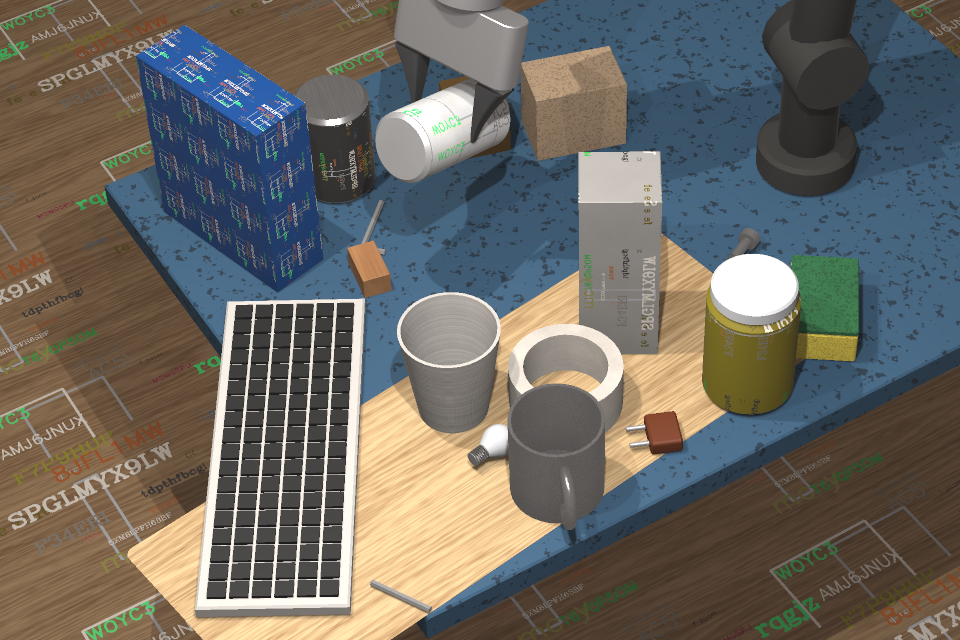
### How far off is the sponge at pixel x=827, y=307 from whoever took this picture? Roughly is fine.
7 ft.

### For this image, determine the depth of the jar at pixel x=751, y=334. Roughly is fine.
7 ft.

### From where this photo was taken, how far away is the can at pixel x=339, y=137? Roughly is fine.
7 ft.

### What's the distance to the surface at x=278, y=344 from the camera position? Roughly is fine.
7 ft.

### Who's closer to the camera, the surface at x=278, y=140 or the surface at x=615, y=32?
The surface at x=278, y=140.

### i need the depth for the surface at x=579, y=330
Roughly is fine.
7 ft.

